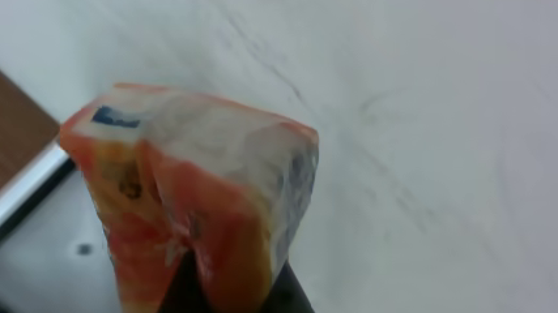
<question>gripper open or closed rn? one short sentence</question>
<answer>It looks closed on the packet.</answer>
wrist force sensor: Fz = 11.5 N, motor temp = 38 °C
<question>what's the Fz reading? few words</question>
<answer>11.5 N</answer>
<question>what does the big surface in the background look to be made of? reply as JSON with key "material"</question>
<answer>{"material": "marble or marble-look stone"}</answer>
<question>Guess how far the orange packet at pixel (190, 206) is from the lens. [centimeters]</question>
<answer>The orange packet at pixel (190, 206) appears at a camera distance of 7.7 centimeters.</answer>
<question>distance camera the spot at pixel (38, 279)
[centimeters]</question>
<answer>The image puts the spot at pixel (38, 279) at a depth of 14.4 centimeters.</answer>
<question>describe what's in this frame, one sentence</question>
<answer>A blurry close-up of a crinkled orange, red and white packet at the dark gripper fingers, above a pale surface with faint grey veins and a grey-white object with a dark edge at the left.</answer>
